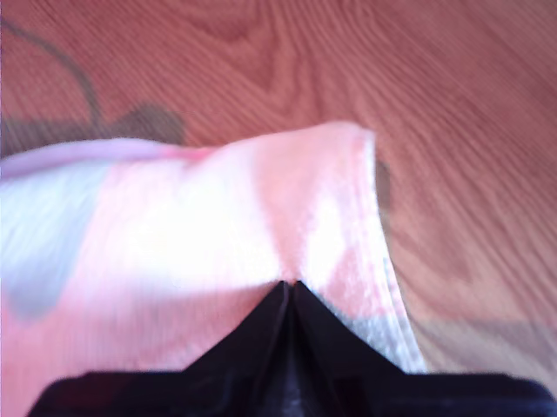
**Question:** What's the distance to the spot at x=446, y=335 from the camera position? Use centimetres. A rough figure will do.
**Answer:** 13

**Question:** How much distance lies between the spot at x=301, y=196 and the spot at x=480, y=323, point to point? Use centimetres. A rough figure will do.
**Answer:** 7

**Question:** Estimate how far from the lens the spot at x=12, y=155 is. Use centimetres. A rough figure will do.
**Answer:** 16

